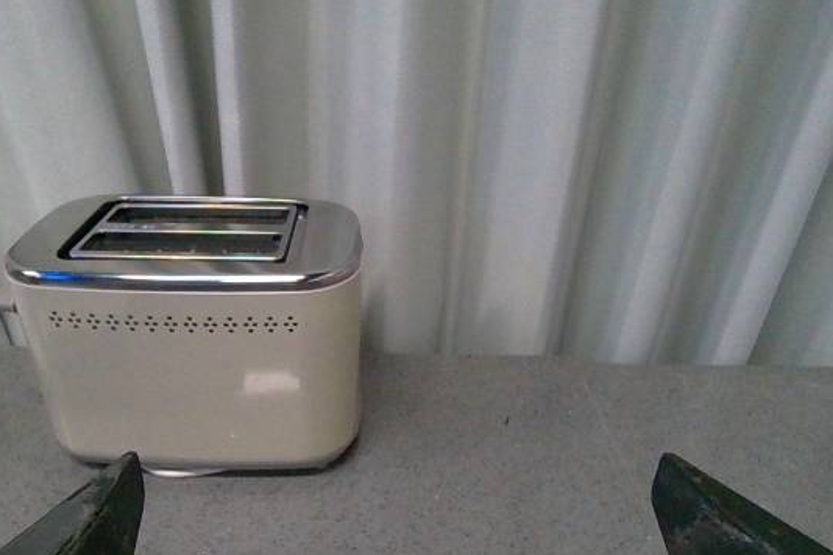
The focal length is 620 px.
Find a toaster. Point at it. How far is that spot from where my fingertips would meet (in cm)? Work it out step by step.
Where the fingertips would meet: at (383, 470), depth ≈ 10.0 cm
Toaster: at (194, 323), depth ≈ 41.9 cm
Forward = object depth - fingertip depth = 41.9 - 10.0 = 31.9 cm
Right of the fingertips ≈ -10.2 cm
Down from the fingertips ≈ -2.7 cm
Straight-line distance = sqrt(forward^2 + right^2 + down^2) = sqrt(31.9^2 + (-10.2)^2 + (-2.7)^2) = 33.6 cm
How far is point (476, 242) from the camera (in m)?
0.637
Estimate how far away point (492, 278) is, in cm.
64.4
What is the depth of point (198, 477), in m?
0.497
